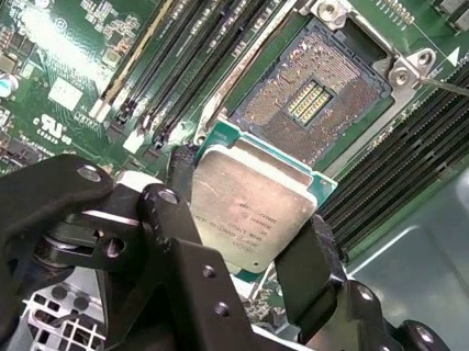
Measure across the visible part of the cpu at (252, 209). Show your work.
Real size ≈ 4.2 cm
Edge pixels: (193, 173), (296, 235)
Apparent size = √((296 - 193)² + (235 - 173)²) = 120 px
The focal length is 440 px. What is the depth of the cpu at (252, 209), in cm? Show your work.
Depth = focal length · real size / apparent size = 440 · 4.2 / 120 = 15.4 cm
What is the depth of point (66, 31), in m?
0.192
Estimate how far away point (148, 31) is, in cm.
19.0
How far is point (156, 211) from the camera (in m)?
0.110
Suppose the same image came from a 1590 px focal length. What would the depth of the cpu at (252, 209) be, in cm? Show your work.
Depth = focal length · real size / apparent size = 1590 · 4.2 / 120 = 55.6 cm
